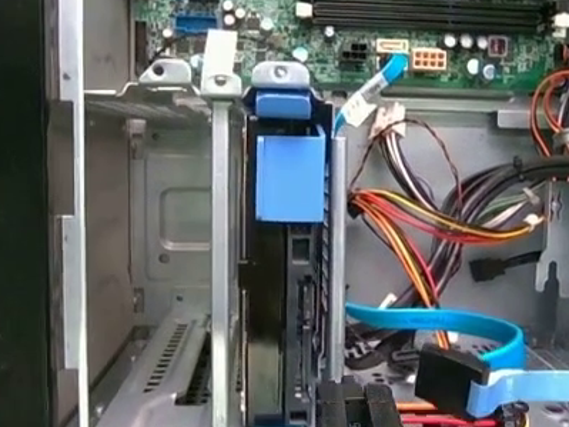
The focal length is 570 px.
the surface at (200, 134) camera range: 325 millimeters
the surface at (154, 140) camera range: 326 millimeters
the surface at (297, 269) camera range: 182 millimeters
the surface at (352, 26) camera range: 303 millimeters
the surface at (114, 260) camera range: 288 millimeters
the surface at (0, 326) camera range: 161 millimeters
